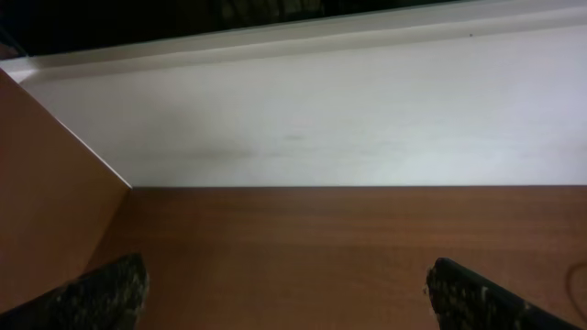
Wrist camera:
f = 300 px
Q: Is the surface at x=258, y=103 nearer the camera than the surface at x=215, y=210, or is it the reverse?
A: surface at x=258, y=103
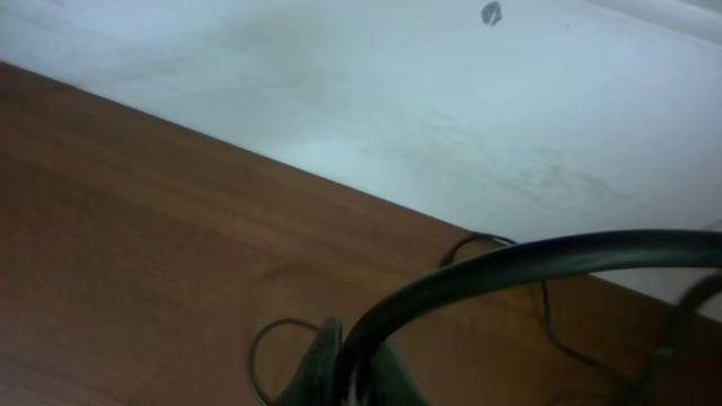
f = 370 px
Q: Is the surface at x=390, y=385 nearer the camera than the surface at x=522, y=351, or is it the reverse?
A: surface at x=390, y=385
